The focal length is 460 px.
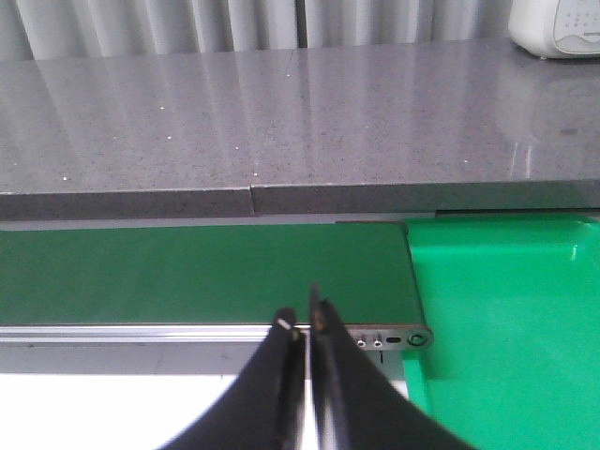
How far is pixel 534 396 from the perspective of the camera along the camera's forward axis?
15.89 inches

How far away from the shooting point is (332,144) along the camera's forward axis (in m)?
0.638

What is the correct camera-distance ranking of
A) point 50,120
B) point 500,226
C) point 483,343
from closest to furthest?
1. point 483,343
2. point 500,226
3. point 50,120

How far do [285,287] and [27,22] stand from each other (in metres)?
1.034

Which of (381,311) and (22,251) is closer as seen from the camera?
(381,311)

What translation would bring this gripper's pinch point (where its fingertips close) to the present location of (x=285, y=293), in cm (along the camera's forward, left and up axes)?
(31.9, 1.4, -4.3)

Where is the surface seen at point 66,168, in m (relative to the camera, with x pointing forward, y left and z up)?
(0.632, 0.314, 0.062)

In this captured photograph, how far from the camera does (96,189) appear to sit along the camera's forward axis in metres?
0.576

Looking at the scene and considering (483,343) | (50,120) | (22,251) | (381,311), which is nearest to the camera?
(381,311)

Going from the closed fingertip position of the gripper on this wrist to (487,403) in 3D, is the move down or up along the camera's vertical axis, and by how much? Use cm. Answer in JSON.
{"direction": "down", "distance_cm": 13.1}

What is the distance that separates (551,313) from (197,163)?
0.453m

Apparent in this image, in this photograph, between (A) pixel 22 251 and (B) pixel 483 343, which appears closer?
(B) pixel 483 343

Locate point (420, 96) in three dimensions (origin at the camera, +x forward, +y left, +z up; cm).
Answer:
(76.9, -20.5, 19.6)

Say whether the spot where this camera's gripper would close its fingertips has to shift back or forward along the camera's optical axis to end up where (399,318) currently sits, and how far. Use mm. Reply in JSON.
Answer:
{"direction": "forward", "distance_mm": 284}

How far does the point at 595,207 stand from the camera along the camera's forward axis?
0.534 meters

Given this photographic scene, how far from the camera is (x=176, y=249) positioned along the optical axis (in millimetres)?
499

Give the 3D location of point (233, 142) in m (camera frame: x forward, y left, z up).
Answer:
(0.669, 0.091, 0.105)

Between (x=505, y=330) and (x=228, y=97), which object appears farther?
(x=228, y=97)

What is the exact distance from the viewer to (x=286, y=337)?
9.4cm

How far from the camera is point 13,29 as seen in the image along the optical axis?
1124 millimetres

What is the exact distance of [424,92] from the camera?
0.785 meters

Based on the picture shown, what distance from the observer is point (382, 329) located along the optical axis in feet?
1.286

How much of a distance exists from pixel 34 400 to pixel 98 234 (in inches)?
7.03

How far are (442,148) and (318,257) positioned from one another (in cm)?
25.0

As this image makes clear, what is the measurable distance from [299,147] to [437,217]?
206mm

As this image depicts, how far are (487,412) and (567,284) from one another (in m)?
0.204

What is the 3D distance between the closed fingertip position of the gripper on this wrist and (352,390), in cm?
4.1
